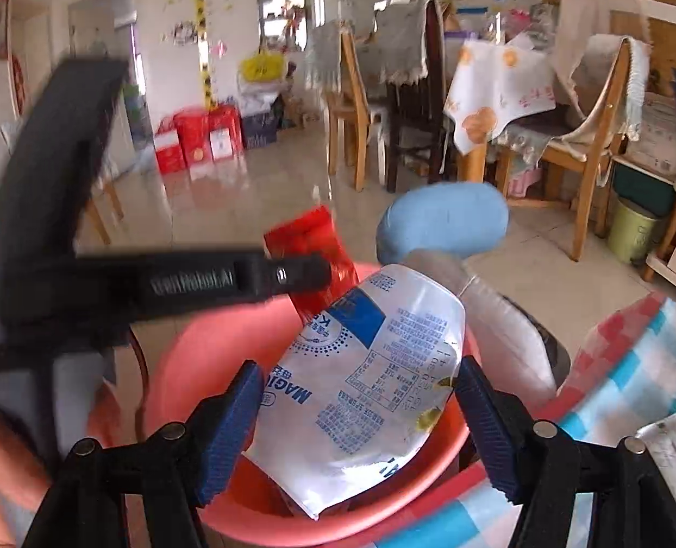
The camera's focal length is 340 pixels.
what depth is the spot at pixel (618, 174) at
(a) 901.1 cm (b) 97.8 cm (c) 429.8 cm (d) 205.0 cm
b
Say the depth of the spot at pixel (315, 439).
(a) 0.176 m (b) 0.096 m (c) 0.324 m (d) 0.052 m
b
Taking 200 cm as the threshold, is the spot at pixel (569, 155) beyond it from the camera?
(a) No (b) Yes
a
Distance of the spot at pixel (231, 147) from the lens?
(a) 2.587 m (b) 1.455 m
a
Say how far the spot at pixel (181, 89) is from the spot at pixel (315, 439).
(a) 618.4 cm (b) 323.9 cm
b
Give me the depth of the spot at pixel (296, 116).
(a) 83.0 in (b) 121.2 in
b
